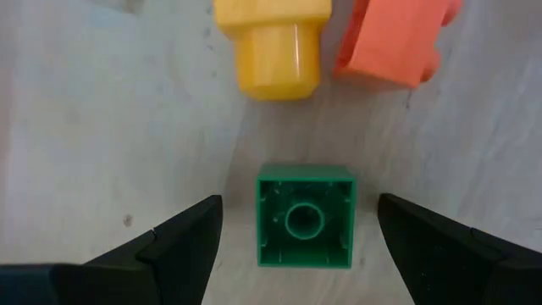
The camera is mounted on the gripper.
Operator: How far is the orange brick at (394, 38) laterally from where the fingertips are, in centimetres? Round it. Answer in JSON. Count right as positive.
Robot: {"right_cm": 2}
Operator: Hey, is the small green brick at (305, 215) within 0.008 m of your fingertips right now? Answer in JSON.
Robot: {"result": false}
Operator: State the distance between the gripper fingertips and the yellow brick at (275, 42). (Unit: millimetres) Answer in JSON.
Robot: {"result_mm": 62}
